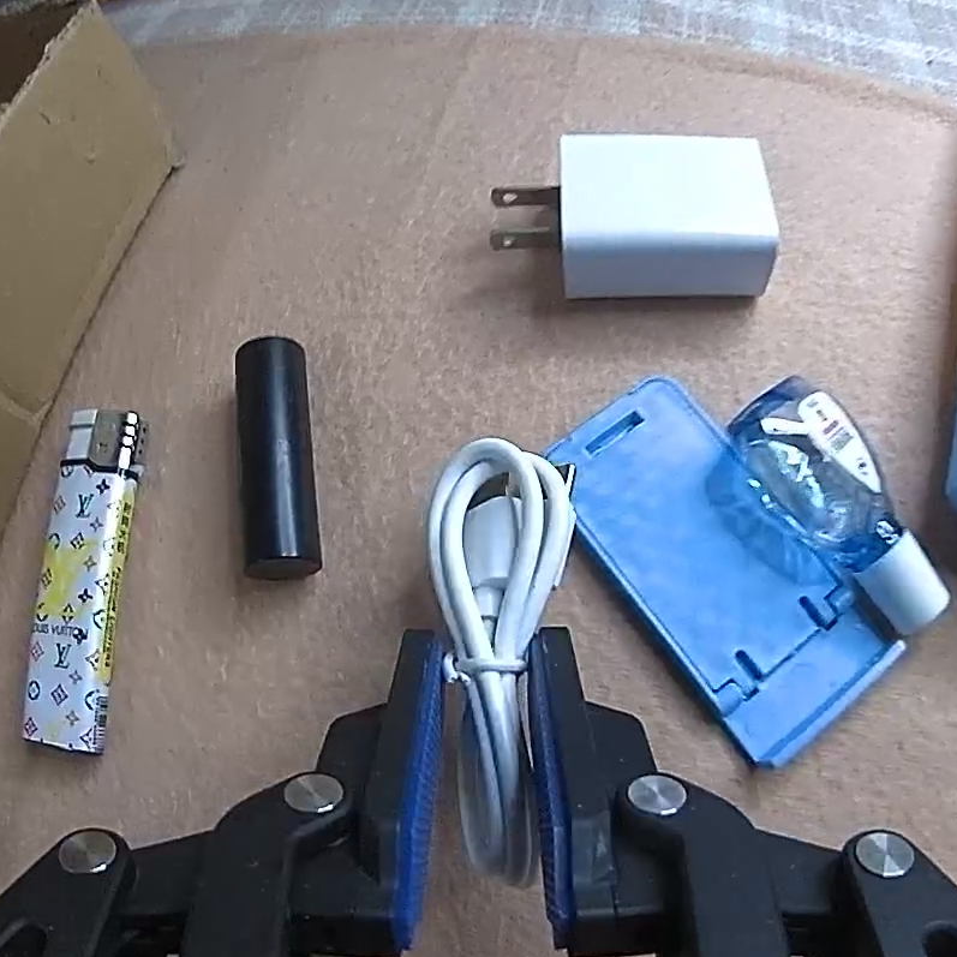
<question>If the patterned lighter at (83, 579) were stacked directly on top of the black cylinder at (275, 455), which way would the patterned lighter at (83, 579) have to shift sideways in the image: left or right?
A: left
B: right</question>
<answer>B</answer>
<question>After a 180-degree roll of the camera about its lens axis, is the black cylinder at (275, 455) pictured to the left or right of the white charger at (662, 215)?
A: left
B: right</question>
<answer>B</answer>
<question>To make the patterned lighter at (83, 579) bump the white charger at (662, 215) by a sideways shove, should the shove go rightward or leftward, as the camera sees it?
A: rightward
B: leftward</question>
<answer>A</answer>
